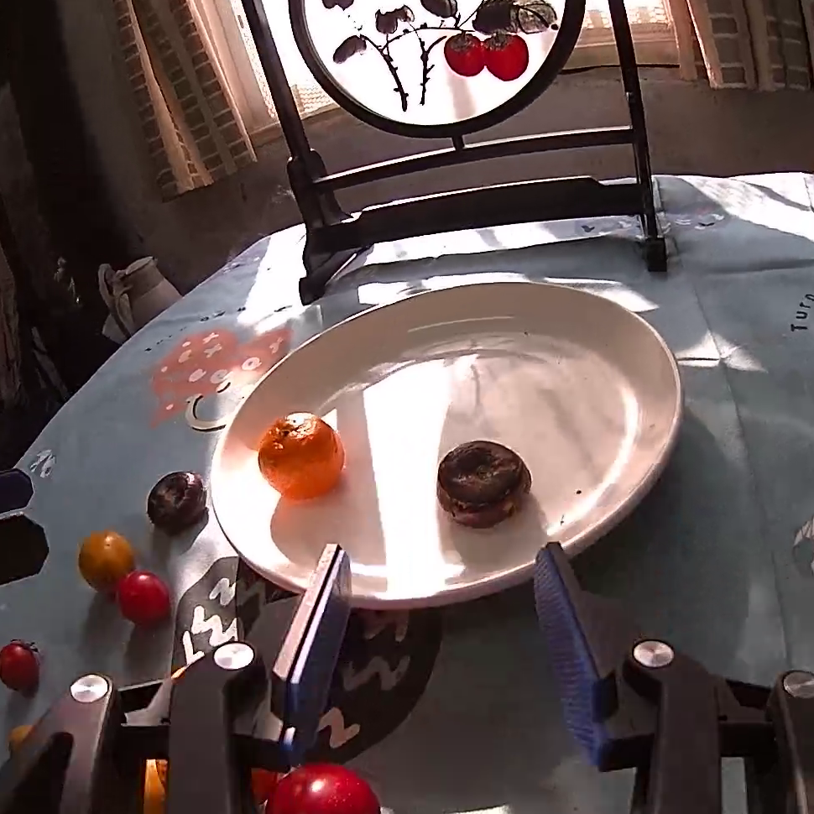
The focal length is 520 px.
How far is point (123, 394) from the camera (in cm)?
44.2
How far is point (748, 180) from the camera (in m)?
0.500
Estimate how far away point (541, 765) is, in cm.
14.8
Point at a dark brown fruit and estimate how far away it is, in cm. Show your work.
Location: (483, 482)
Opposite edges: (445, 511), (516, 454)
Span in pixels = sqrt((516 - 445)^2 + (511 - 454)^2) = 91 px
Physical span ≈ 4.0 cm
Distance = focal length * physical span / span in pixels = 520 * 4.0 / 91 = 22.9 cm
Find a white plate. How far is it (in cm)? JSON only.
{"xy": [553, 373], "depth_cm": 30.6}
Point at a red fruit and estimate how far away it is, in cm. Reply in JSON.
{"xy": [320, 809], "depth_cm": 12.4}
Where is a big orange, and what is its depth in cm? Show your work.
Location: (301, 456)
Opposite edges: (271, 426), (332, 488)
Span in pixels = sqrt((332 - 271)^2 + (488 - 426)^2) = 87 px
Physical span ≈ 4.6 cm
Distance = focal length * physical span / span in pixels = 520 * 4.6 / 87 = 27.5 cm
